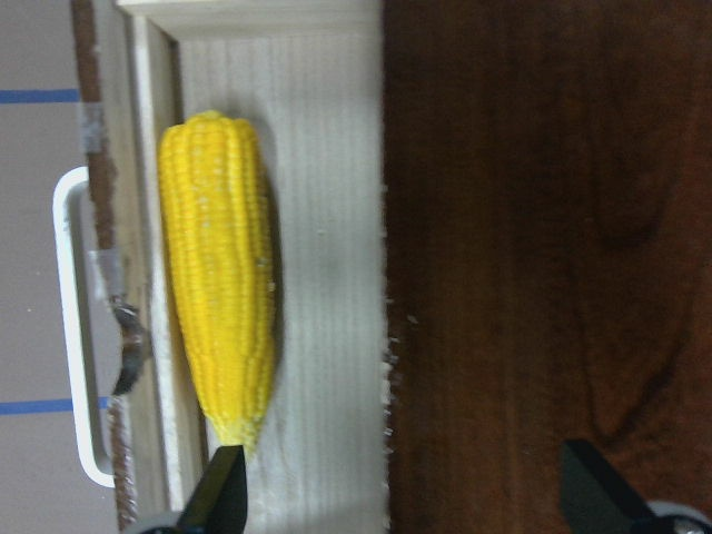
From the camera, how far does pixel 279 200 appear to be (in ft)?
0.78

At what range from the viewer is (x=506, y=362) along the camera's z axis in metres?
0.21

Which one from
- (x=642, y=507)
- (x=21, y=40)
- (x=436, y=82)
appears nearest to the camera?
(x=642, y=507)

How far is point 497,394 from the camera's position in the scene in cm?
21.5

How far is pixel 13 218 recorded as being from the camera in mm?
418

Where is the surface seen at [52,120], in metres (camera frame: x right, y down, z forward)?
(-0.246, -0.120, 0.414)

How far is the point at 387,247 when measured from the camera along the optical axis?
0.21m

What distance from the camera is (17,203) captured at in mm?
417

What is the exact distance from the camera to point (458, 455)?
21.5 cm

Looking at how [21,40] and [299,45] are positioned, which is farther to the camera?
[21,40]

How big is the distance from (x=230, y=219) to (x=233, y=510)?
0.12 meters

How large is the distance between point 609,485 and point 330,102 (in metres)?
0.18

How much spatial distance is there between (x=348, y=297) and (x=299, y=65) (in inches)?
4.26

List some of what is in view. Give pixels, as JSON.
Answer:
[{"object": "white handle", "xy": [68, 334]}]

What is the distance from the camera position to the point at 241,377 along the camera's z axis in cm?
21.9

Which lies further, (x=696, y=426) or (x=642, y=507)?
(x=696, y=426)

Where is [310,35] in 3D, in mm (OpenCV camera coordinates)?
(-21, -105, 231)

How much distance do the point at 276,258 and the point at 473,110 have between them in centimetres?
10.7
